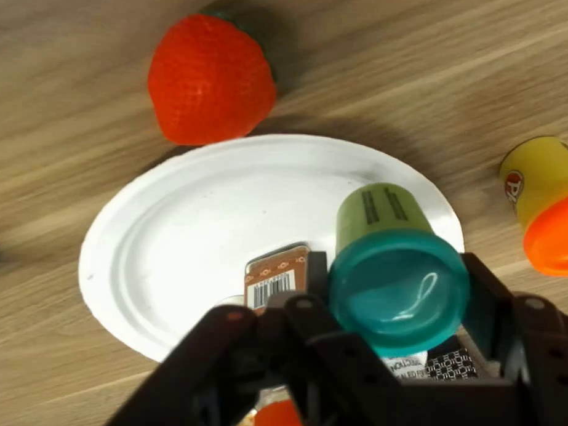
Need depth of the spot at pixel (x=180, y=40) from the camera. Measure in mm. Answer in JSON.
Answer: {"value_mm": 156}
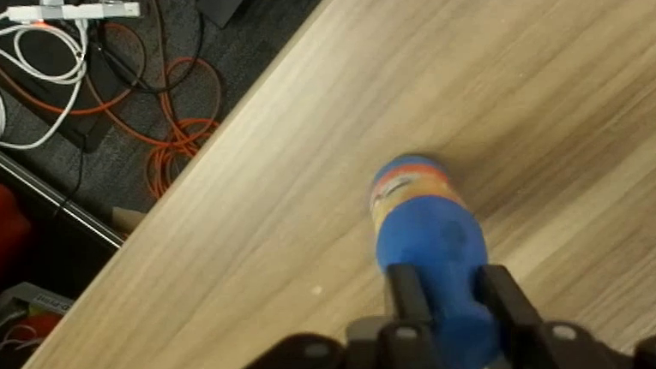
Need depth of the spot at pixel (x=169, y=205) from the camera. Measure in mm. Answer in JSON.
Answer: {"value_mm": 267}
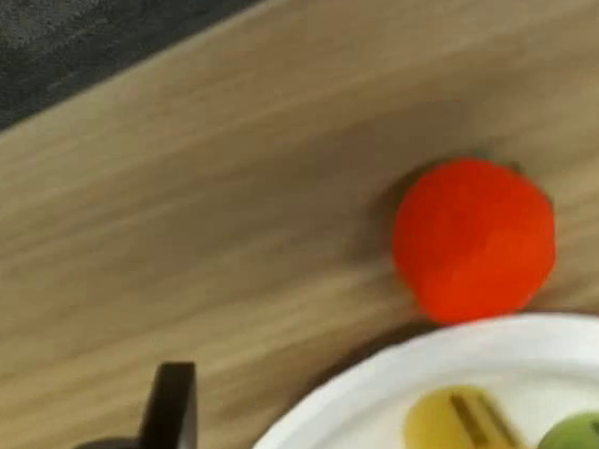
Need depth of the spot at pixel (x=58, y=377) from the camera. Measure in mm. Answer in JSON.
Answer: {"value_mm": 258}
